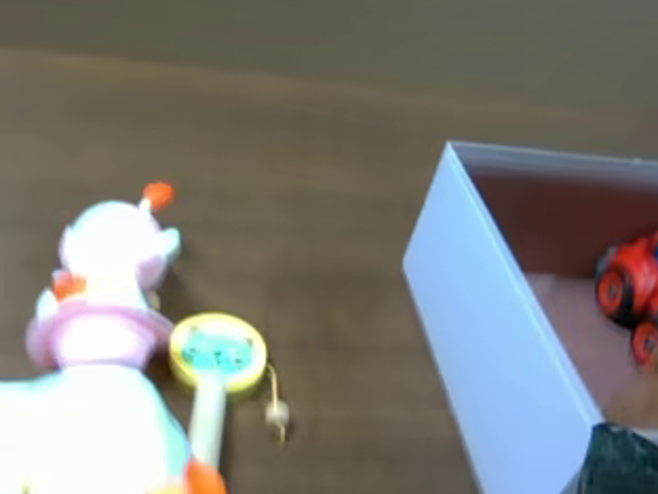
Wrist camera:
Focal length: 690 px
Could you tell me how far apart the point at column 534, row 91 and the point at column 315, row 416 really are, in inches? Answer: Around 18.4 in, point to point.
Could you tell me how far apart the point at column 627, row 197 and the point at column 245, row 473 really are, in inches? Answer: Around 11.1 in, point to point.
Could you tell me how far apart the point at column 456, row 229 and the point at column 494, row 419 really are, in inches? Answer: Around 3.9 in, point to point.
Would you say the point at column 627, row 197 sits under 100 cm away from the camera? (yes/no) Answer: Yes
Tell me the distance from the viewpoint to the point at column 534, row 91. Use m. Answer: Looks like 0.687 m.
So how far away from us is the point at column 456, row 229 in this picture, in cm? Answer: The depth is 36.5 cm.
